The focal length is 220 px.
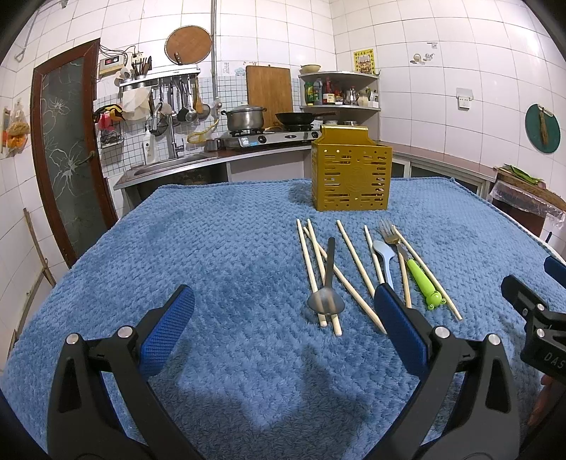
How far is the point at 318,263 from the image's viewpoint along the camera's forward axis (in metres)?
0.266

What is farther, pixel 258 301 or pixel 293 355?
pixel 258 301

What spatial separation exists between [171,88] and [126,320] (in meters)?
1.566

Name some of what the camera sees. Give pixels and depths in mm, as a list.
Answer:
- steel spoon (327, 293): 207 mm
- gold caddy (351, 176): 388 mm
- blue cloth (177, 247): 319 mm
- chopsticks (356, 259): 270 mm

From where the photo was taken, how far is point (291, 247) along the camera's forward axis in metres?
0.310

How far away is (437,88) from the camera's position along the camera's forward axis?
114.5 cm

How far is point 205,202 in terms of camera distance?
49.1 cm

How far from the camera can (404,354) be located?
67 millimetres

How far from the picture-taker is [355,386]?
0.421ft

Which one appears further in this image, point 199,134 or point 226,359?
point 199,134

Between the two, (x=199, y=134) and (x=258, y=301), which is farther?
(x=199, y=134)

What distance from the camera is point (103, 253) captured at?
0.959ft

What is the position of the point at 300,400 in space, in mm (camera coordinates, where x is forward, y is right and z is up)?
(124, 13, -129)

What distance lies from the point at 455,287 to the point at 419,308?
0.249 ft

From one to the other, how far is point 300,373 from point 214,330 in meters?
0.091

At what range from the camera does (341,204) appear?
412mm

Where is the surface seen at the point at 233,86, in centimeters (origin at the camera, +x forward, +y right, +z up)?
(144.4, -39.0, 110.1)

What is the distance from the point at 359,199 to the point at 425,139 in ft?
5.248
